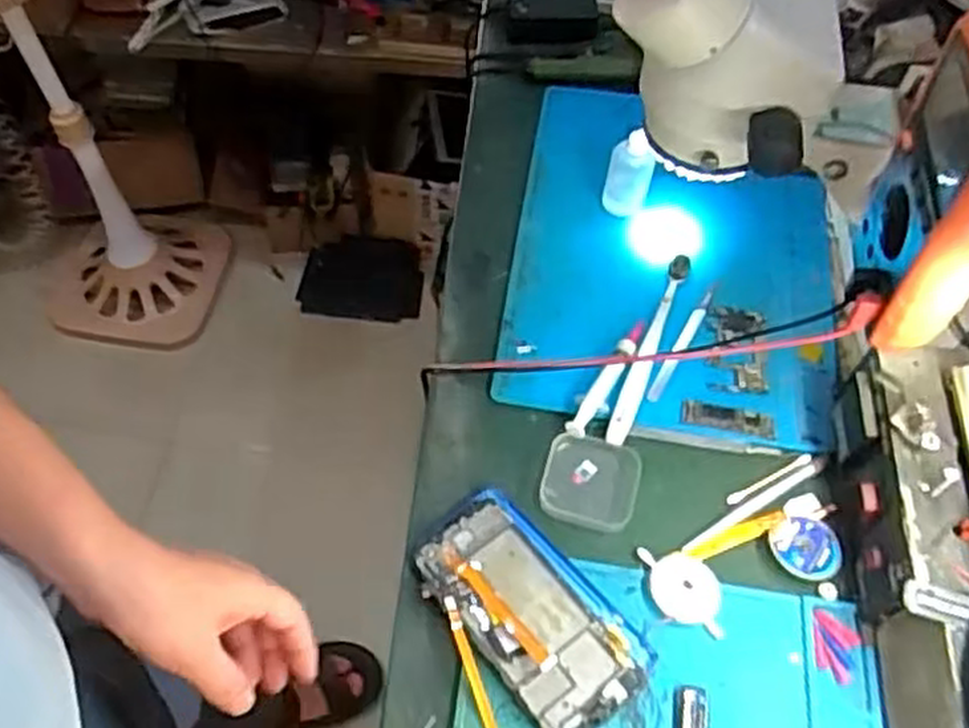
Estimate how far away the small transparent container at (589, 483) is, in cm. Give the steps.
Opposite edges: (542, 472), (637, 496)
Actual size ~ 6.8 cm
Apparent size = sqrt((637 - 542)**2 + (496 - 472)**2) = 98 px
Focal length ~ 880 px
Depth = focal length * actual size / apparent size = 880 * 6.8 / 98 = 61.1 cm
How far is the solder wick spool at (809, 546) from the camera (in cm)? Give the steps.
Opposite edges: (768, 550), (841, 550)
Actual size ~ 4.8 cm
Apparent size = 841 - 768 = 73 px
Depth = focal length * actual size / apparent size = 880 * 4.8 / 73 = 57.9 cm
